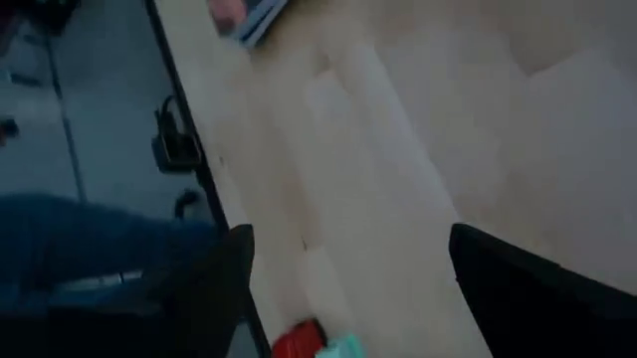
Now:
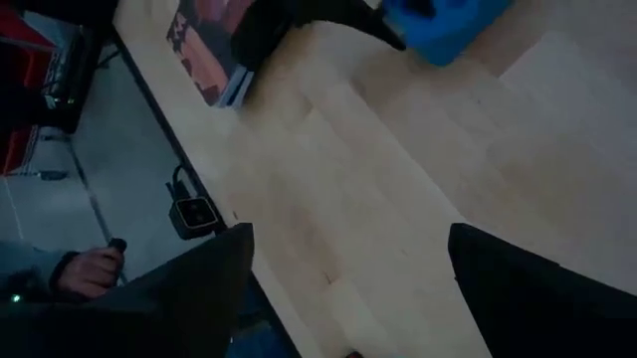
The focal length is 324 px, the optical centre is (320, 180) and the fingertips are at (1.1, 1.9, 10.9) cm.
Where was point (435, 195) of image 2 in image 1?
[432, 180]
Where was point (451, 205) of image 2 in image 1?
[446, 193]
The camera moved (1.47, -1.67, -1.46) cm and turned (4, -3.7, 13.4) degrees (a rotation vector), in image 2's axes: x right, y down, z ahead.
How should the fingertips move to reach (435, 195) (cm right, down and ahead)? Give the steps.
Same point in image 1: (432, 180)
Lens distortion: small
With the camera's turn undone = (432, 180) rotated by (-4, 3.7, -13.4) degrees = (455, 174)
Parallax in y = 174 - 195 = -21 px
Pixels from centre = 174 - 180 = -6 px
Depth = (focal length * move down - pixels from centre * move ahead) / parallax = (324 * (-1.67) - (-6) * (-1.46)) / (-21) = (-541.08 - 8.76) / (-21) = -549.84 / (-21) = 26.2 cm
Right of the camera = (x - centre x) * depth / focal length = (435 - 320) * 26.2 / 324 = 9.3 cm
Down from the camera = (y - centre y) * depth / focal length = (195 - 180) * 26.2 / 324 = 1.2 cm
From the fingertips = (right, down, depth) - fingertips = (9.3, 1.2, 26.2) - (1.1, 1.9, 10.9) = (8.2, -0.7, 15.3) cm
Would the fingertips close on that exact spot? no
